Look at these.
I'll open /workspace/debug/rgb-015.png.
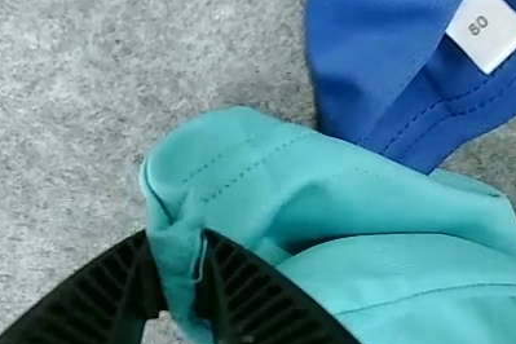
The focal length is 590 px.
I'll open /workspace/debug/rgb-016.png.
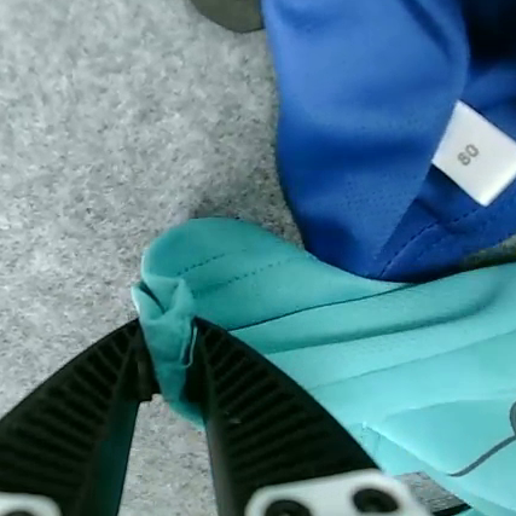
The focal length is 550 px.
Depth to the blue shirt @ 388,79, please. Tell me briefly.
The blue shirt @ 388,79 sits 113 millimeters from the camera.
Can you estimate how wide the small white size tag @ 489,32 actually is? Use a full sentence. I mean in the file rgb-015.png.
In reality, the small white size tag @ 489,32 is 16 millimeters wide.
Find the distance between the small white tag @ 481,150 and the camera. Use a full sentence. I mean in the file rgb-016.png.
The estimated depth of the small white tag @ 481,150 from the camera is 115 millimeters.
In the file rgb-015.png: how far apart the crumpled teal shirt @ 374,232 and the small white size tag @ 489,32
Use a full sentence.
The distance separating the crumpled teal shirt @ 374,232 and the small white size tag @ 489,32 is roughly 59 millimeters.
